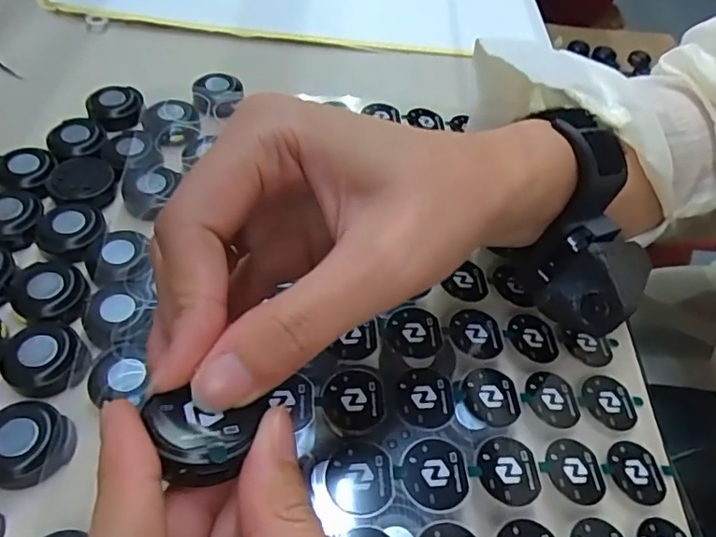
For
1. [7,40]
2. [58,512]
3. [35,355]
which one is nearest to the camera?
[58,512]

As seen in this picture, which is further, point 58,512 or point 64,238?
point 64,238

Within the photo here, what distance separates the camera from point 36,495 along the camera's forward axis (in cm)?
19.8

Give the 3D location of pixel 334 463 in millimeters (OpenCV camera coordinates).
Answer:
(-9, 71, 201)

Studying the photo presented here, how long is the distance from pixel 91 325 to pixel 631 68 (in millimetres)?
771

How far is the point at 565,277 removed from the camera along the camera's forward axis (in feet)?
0.692

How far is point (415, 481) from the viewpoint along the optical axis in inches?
7.83

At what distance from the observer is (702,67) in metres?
0.282

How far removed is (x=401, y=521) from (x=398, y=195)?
11.3cm

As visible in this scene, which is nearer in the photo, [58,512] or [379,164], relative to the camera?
[379,164]

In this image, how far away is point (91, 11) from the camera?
1.214 feet

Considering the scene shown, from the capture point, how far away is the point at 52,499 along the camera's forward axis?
198 millimetres

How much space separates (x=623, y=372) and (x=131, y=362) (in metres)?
0.207

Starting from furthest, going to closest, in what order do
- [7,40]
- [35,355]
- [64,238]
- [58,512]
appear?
[7,40]
[64,238]
[35,355]
[58,512]

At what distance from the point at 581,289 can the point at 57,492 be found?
0.675 feet

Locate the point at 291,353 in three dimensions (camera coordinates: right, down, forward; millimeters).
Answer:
(-17, 22, 142)

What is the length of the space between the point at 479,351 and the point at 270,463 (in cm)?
12.5

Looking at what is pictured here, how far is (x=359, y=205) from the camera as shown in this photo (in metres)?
0.157

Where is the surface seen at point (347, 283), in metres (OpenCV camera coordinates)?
(-0.003, 0.004, 0.146)

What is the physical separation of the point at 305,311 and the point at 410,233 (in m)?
0.035

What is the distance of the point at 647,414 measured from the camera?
0.235 metres

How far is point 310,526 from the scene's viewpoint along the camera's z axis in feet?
0.417

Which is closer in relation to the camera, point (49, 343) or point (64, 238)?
point (49, 343)
